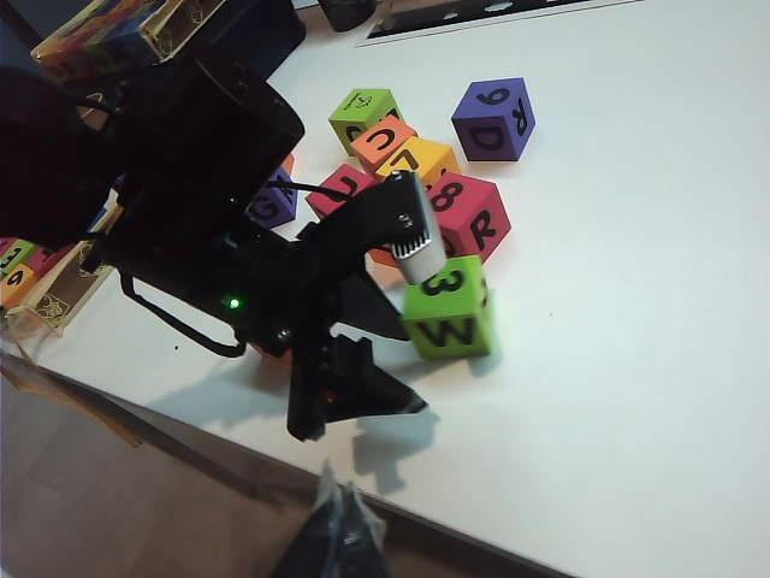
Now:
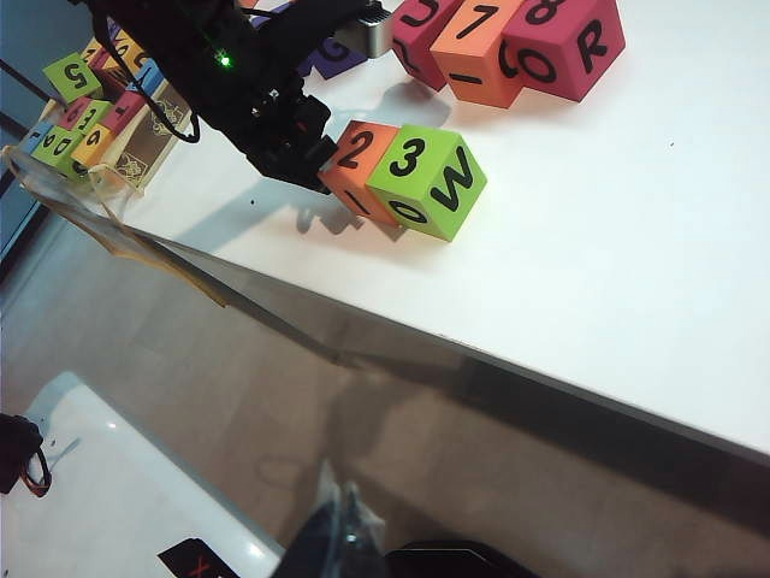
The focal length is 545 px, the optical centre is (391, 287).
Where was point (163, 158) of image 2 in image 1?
[86, 298]
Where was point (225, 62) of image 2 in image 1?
moved
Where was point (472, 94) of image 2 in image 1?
[386, 259]
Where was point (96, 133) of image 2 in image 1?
[19, 273]
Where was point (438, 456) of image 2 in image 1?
out of view
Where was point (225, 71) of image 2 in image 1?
moved
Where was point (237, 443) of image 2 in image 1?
out of view
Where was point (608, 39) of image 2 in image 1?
[496, 224]
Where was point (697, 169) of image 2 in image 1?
[571, 337]
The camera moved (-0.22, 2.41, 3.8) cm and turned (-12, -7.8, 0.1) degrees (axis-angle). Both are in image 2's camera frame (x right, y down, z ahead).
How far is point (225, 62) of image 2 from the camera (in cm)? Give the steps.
Match in image 1: it moved, so can't triangulate
Estimated depth ≈ 30.5 cm
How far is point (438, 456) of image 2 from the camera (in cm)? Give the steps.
Match in image 1: out of view, so can't triangulate
Estimated depth ≈ 112.4 cm
